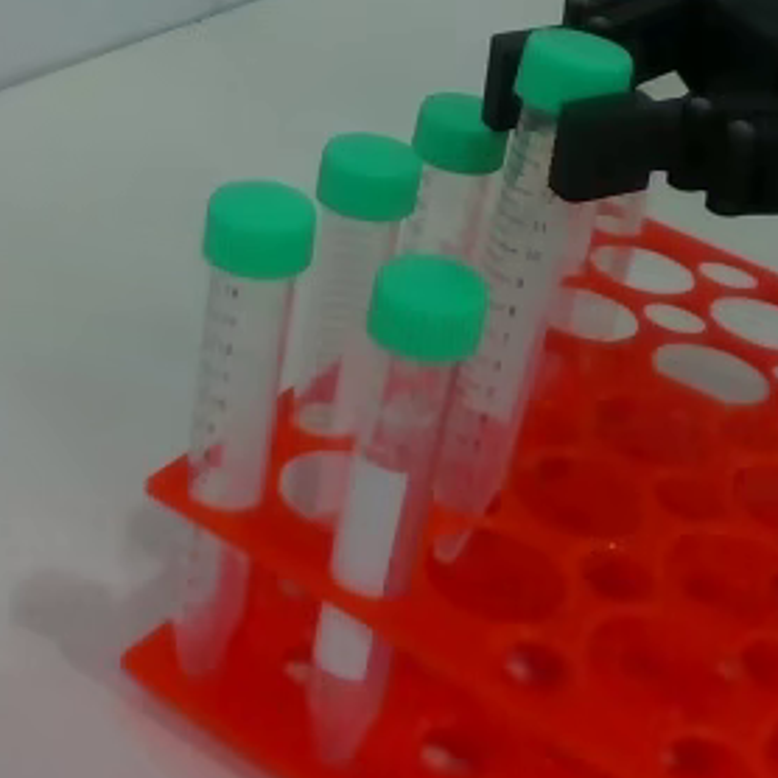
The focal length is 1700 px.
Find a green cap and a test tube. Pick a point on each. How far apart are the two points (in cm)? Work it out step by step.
Green cap: pixel (426, 317), depth ≈ 29.2 cm
Test tube: pixel (258, 219), depth ≈ 30.7 cm
Offset in the image plane ≈ 3.4 cm
Depth offset = 30.7 − 29.2 = 1.5 cm
Total distance = √(offset in the image plane² + depth offset²) = √(3.4² + 1.5²) = 3.7 cm
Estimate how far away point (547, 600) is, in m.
0.333
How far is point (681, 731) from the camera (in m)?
0.305
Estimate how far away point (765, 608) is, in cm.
34.9
